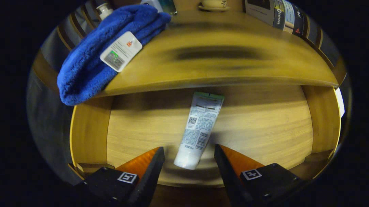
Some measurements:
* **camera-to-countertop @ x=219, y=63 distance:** 8.9 cm
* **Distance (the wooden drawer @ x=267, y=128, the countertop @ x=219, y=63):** 17.1 cm
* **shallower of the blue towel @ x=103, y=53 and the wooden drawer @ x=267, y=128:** The blue towel
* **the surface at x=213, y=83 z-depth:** 8.6 cm
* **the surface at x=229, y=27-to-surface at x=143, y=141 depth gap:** 8.0 cm
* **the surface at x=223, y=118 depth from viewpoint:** 18.6 cm
